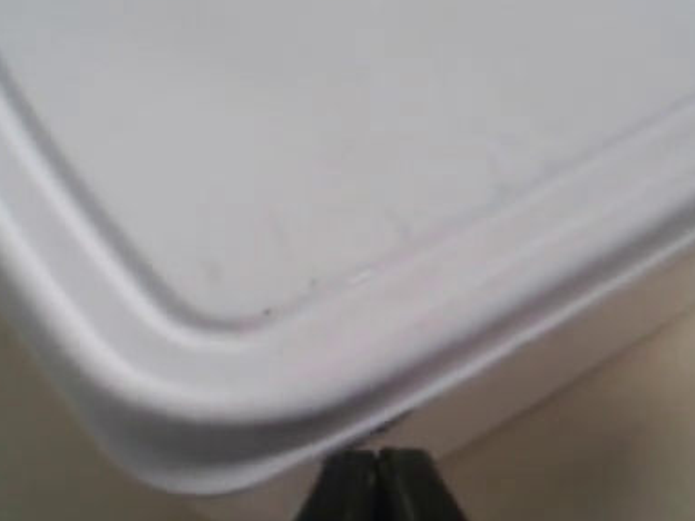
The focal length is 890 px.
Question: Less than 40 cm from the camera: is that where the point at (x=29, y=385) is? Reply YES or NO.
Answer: YES

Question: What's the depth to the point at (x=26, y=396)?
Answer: 17.0 cm

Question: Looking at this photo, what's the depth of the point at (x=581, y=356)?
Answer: 17.3 cm

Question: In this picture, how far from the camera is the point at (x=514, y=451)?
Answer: 16.3 cm

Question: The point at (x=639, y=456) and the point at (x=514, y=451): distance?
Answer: 2.3 cm

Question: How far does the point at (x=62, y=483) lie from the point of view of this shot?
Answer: 16.1 cm

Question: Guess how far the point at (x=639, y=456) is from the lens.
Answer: 16.3 cm

